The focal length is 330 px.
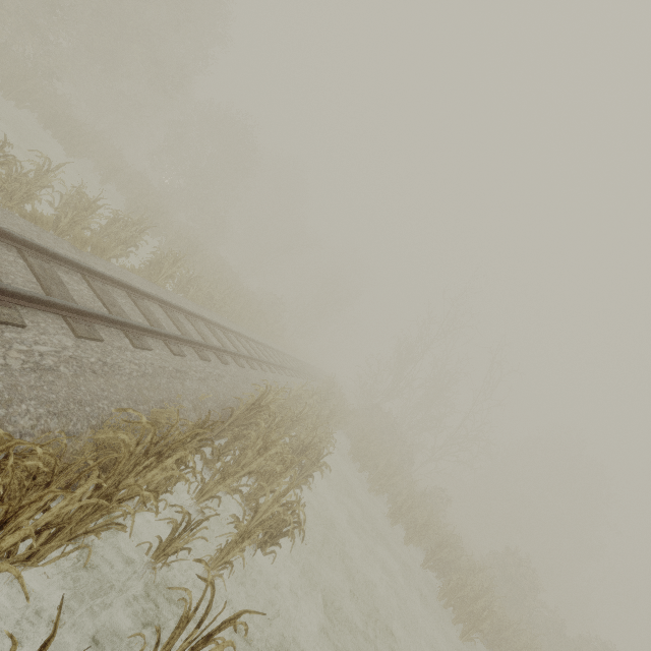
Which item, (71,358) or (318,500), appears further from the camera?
(318,500)

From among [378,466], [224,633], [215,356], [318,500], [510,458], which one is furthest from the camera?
[510,458]

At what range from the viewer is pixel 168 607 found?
13.7ft

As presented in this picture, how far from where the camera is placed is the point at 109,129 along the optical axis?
94.2 ft

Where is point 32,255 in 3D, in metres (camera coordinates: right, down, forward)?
(-4.87, -1.16, 5.40)

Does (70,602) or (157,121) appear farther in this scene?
(157,121)

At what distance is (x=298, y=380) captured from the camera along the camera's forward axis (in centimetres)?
1878

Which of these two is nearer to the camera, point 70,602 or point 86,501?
point 86,501

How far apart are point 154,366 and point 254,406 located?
7.64ft

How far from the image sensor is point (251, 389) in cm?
1068

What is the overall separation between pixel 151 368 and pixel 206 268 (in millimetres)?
15217

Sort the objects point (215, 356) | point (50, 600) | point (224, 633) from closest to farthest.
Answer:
point (50, 600), point (224, 633), point (215, 356)

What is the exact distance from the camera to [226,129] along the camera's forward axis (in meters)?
29.5

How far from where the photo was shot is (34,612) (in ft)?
10.2

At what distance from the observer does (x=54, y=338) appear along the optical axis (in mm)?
4441

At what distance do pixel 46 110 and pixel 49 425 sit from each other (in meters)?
21.8

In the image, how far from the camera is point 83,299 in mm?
5867

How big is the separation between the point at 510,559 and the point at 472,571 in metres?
10.3

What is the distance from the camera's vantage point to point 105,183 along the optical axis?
59.3 feet

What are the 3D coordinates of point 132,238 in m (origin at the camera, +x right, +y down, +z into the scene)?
(-6.52, -2.94, 11.01)

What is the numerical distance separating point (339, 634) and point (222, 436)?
4572mm
